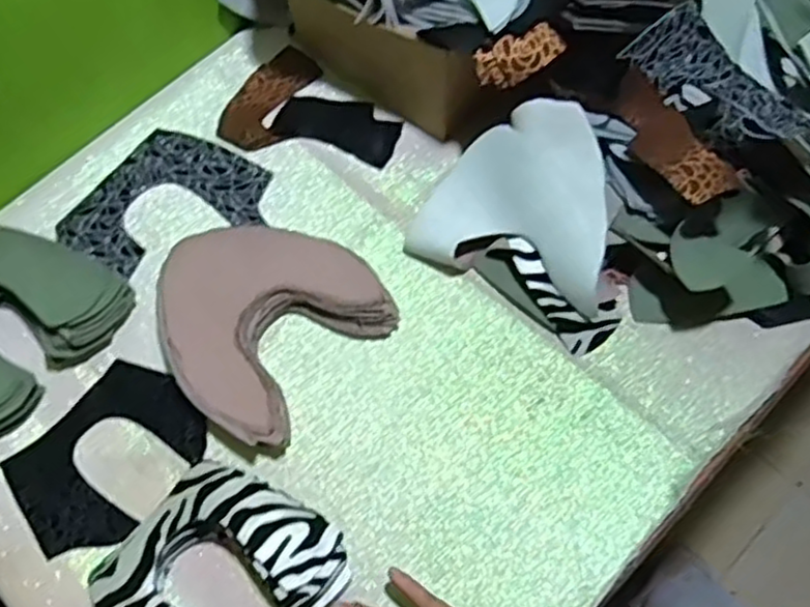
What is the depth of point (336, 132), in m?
0.693
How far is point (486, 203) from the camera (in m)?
0.552
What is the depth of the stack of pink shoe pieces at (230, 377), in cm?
60.5
